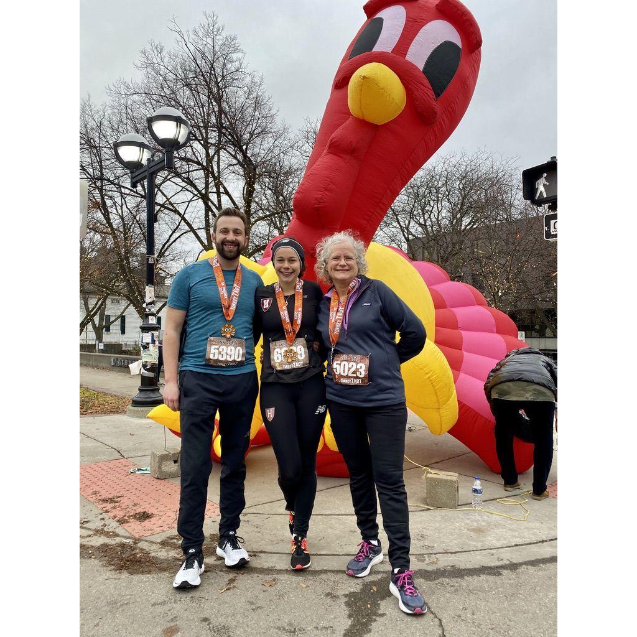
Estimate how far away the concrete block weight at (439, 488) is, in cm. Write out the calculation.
Opposite edges: (442, 472), (442, 509)
True span ≈ 31.0 cm
Span in the image = 509 − 472 = 37 px
Focal length ≈ 490 px
Depth = focal length × true span / span in the image = 490 × 31.0 / 37 = 410.5 cm
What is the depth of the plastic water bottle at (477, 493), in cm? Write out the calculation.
Opposite edges: (477, 477), (477, 509)
True span ≈ 27.0 cm
Span in the image = 509 − 477 = 32 px
Depth = focal length × true span / span in the image = 490 × 27.0 / 32 = 413.4 cm
